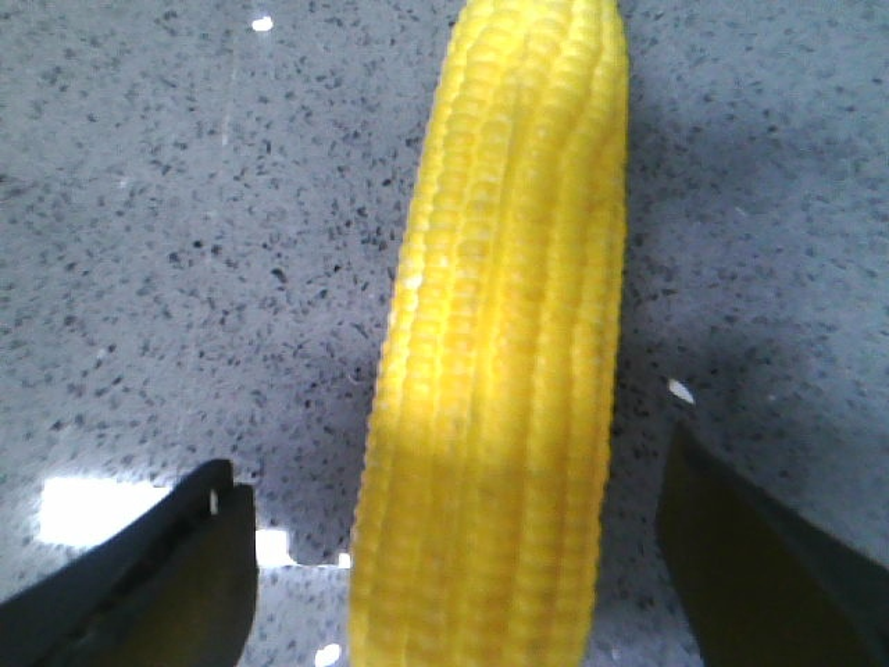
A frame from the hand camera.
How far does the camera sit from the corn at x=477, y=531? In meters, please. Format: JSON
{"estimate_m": 0.128}
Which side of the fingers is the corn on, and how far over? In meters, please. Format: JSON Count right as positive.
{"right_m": 0.004}
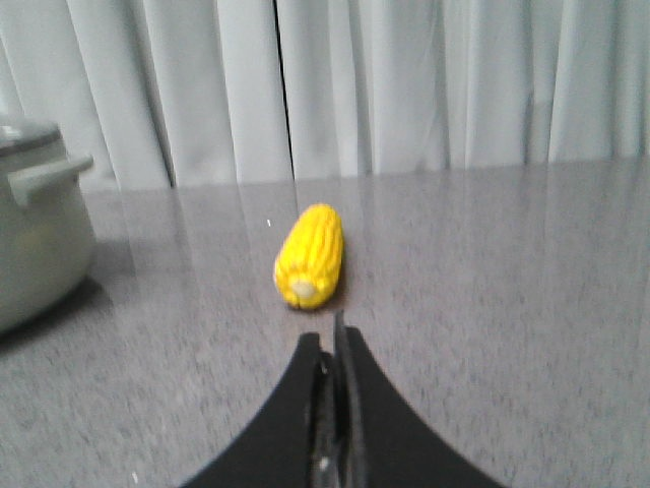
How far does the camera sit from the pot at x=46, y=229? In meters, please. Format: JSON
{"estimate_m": 0.393}
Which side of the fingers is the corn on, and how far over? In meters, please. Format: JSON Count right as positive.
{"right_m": -0.015}
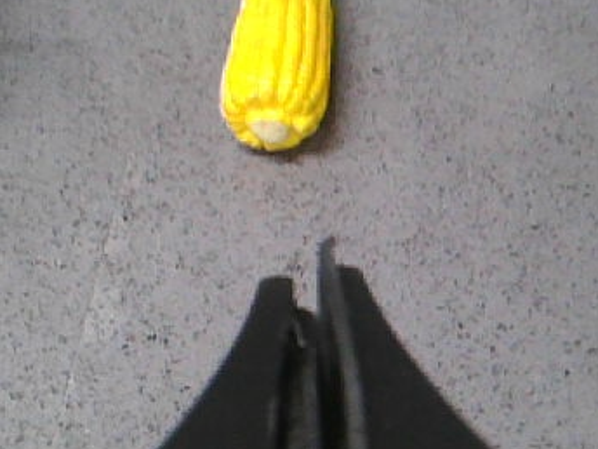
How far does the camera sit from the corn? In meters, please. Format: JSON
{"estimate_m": 0.399}
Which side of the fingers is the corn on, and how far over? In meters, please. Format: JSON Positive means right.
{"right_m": -0.014}
